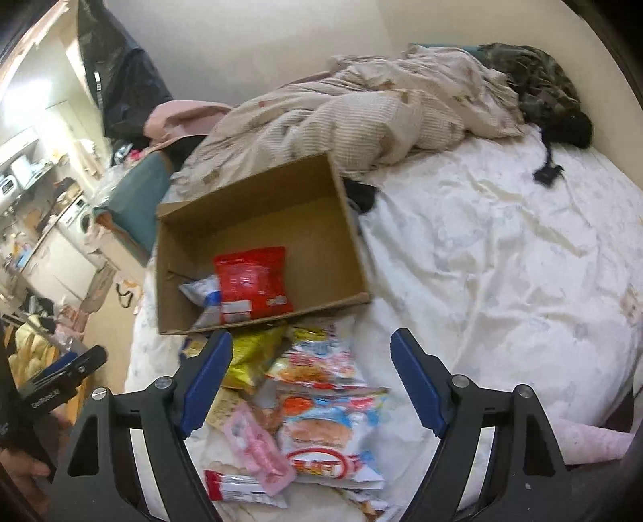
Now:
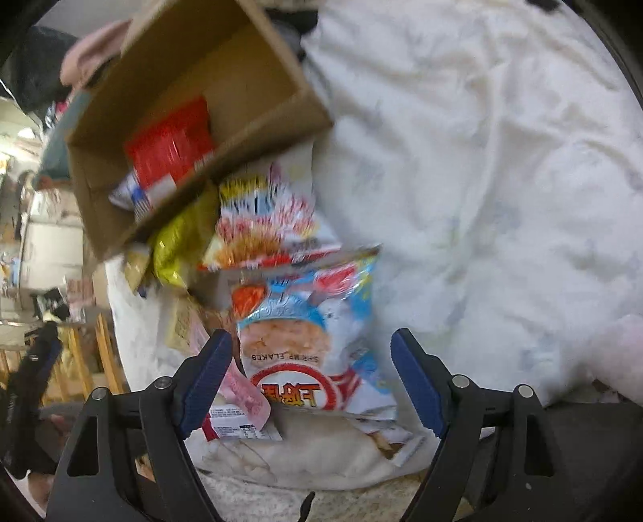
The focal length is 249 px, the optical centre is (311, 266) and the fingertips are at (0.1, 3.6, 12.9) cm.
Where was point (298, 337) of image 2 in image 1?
[331, 432]
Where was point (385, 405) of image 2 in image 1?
[377, 480]
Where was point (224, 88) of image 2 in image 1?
[301, 244]
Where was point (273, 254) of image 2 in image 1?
[323, 382]
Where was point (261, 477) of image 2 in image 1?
out of view
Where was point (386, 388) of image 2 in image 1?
[378, 471]
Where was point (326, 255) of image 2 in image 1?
[358, 388]
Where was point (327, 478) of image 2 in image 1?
out of view
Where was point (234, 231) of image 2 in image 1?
[300, 361]
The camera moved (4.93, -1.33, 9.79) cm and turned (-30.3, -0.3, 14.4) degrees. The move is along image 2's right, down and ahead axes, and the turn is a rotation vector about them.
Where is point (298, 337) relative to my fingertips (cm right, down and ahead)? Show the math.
Match in image 1: (331, 432)
Lens distortion: too large to triangulate
Estimated depth ≈ 14.0 cm
Right of the camera = (x - centre x) · depth / focal length = (298 - 311) · 14.0 / 249 = -0.7 cm
Down from the camera = (y - centre y) · depth / focal length = (337 - 266) · 14.0 / 249 = 4.0 cm
From the fingertips = (right, down, depth) - fingertips = (-0.7, 4.0, 14.0) - (0.1, 3.6, 12.9) = (-0.8, 0.4, 1.1) cm
Would the fingertips close on that exact spot? maybe
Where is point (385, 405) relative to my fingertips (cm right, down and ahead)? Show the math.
Match in image 1: (377, 480)
Lens distortion: too large to triangulate
Estimated depth ≈ 13.8 cm
Right of the camera ≈ 4.8 cm
Down from the camera ≈ 9.0 cm
From the fingertips = (right, down, depth) - fingertips = (4.8, 9.0, 13.8) - (0.1, 3.6, 12.9) = (4.7, 5.4, 0.9) cm
Would the fingertips close on that exact spot? no
